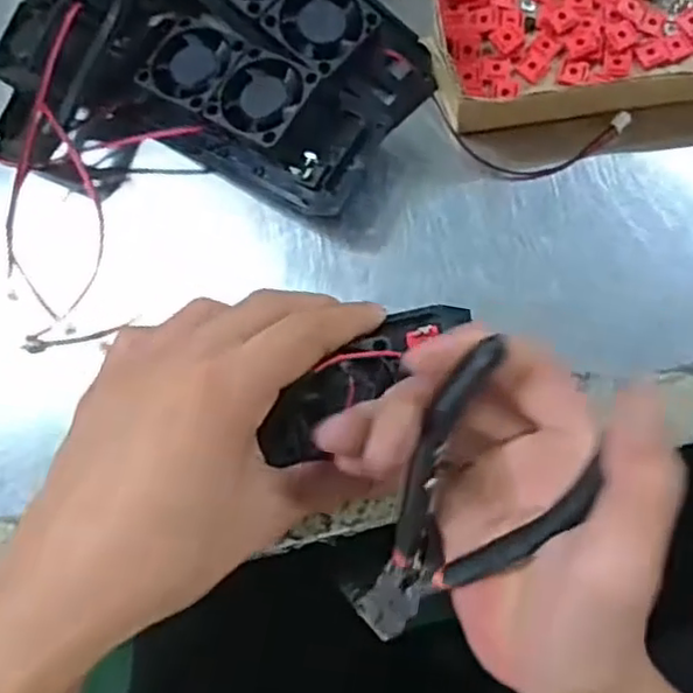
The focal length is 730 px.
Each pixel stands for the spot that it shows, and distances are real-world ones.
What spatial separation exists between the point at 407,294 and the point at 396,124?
83 millimetres

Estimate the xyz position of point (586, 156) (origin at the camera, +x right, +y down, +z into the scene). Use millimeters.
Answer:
(113, -90, 321)

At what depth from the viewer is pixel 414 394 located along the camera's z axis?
23.2 centimetres

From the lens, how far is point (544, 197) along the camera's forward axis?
32.5 cm

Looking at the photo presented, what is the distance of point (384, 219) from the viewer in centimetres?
33.4

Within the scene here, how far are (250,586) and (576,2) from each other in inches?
16.70

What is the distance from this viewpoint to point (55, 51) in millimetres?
337

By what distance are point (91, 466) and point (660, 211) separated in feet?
0.829

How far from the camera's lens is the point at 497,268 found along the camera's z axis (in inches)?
12.75

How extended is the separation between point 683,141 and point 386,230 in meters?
0.146

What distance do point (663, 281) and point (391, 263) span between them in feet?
0.406

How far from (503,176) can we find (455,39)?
0.070 metres

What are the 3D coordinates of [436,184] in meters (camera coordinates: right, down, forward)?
(0.045, -0.077, 0.334)

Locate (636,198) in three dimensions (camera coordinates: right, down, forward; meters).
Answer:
(0.135, -0.069, 0.315)

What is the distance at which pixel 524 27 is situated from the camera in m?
0.333

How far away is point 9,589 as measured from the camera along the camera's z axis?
0.241m

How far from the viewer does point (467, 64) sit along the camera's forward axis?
1.098 feet

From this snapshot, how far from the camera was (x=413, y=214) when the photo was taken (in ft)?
1.093
